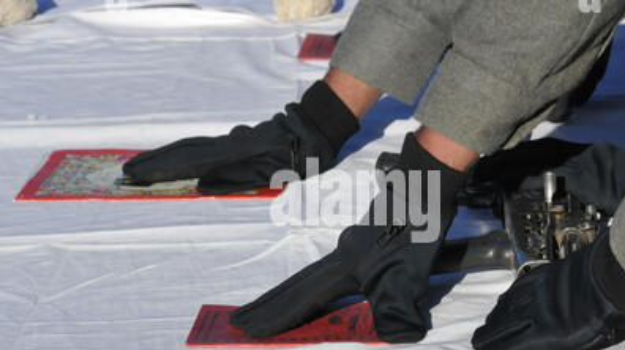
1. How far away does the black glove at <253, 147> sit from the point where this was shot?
1.94 meters
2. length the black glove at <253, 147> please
0.27 meters
